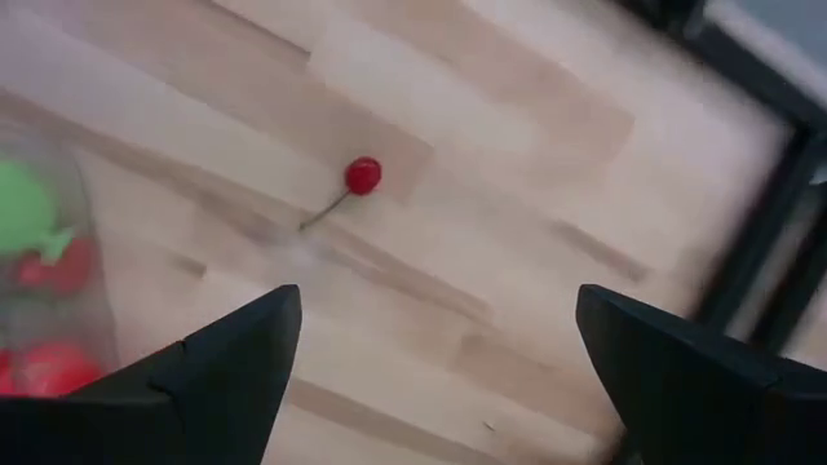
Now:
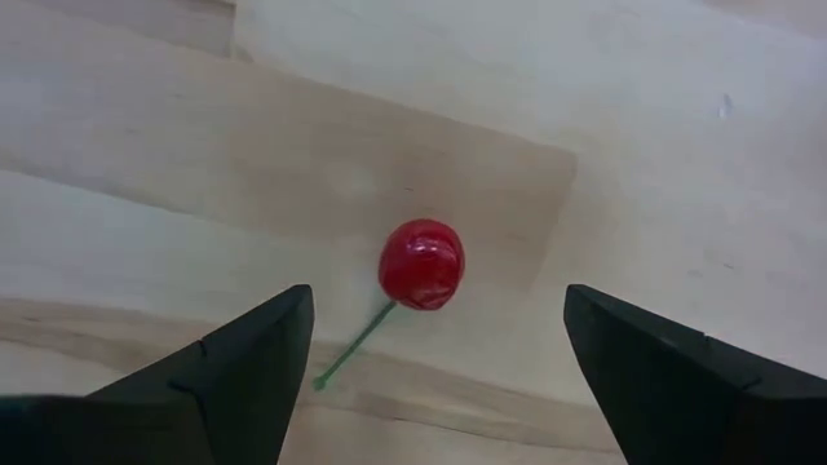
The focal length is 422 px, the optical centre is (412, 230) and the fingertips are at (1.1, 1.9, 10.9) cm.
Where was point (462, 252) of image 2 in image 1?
[382, 172]
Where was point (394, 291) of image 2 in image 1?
[351, 183]
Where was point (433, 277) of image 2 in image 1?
[369, 180]
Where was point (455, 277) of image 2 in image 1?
[377, 181]
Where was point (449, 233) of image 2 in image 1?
[378, 163]
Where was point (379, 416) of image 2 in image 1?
[325, 259]
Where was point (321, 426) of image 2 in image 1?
[295, 258]
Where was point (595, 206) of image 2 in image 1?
[440, 171]
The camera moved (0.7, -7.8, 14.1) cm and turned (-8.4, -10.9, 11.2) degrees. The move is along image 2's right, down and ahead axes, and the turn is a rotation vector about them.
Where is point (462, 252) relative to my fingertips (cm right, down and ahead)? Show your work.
Same point in image 1: (382, 172)
Lens distortion: small
Without the rotation = (382, 172) rotated by (8.4, 10.9, -11.2) degrees = (445, 107)
Parallax in y = 107 - 252 = -145 px
Pixels from centre = 107 - 230 = -123 px
Depth = (focal length × move down - pixels from centre × move ahead) / parallax = (422 × (-7.8) - (-123) × 14.1) / (-145) = (-3291.6 - (-1734.3)) / (-145) = -1557.3 / (-145) = 10.7 cm
Right of the camera = (x - centre x) × depth / focal length = (462 - 412) × 10.7 / 422 = 1.3 cm
Down from the camera = (y - centre y) × depth / focal length = (252 - 230) × 10.7 / 422 = 0.6 cm
From the fingertips = (right, down, depth) - fingertips = (1.3, 0.6, 10.7) - (1.1, 1.9, 10.9) = (0.2, -1.3, -0.2) cm
Between the fingers? maybe
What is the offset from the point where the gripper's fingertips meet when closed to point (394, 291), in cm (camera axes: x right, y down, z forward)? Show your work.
Same point in image 1: (351, 183)
Lens distortion: small
Without the rotation = (351, 183) rotated by (8.4, 10.9, -11.2) degrees = (417, 125)
Parallax in y = 125 - 291 = -166 px
Pixels from centre = 125 - 230 = -105 px
Depth = (focal length × move down - pixels from centre × move ahead) / parallax = (422 × (-7.8) - (-105) × 14.1) / (-166) = (-3291.6 - (-1480.5)) / (-166) = -1811.1 / (-166) = 10.9 cm
Right of the camera = (x - centre x) × depth / focal length = (394 - 412) × 10.9 / 422 = -0.5 cm
Down from the camera = (y - centre y) × depth / focal length = (291 - 230) × 10.9 / 422 = 1.6 cm
From the fingertips = (right, down, depth) - fingertips = (-0.5, 1.6, 10.9) - (1.1, 1.9, 10.9) = (-1.6, -0.3, 0.0) cm
Between the fingers? yes
